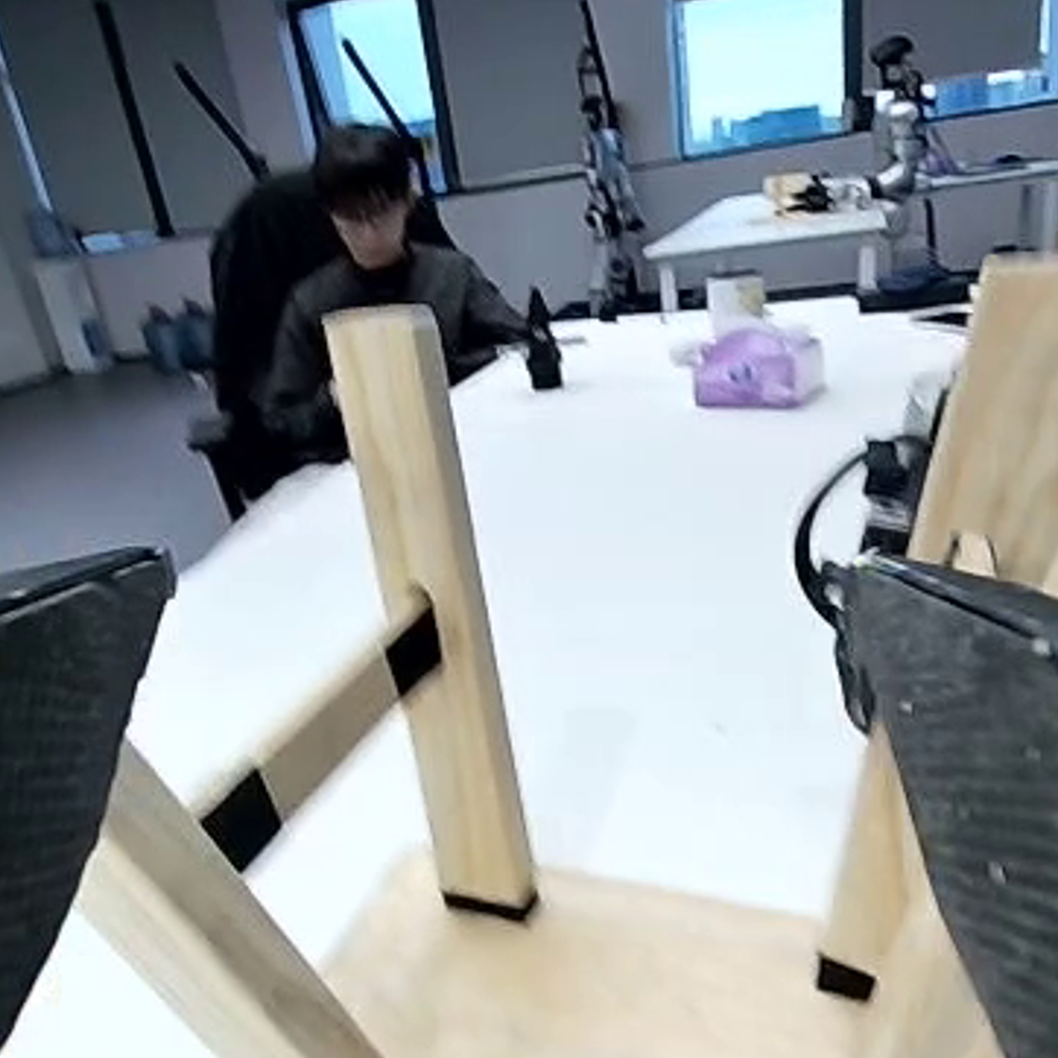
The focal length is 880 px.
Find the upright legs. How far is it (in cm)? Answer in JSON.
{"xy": [451, 737], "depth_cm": 31.0}
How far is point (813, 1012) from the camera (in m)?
0.275
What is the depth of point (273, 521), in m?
0.840
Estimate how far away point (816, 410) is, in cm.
93.9
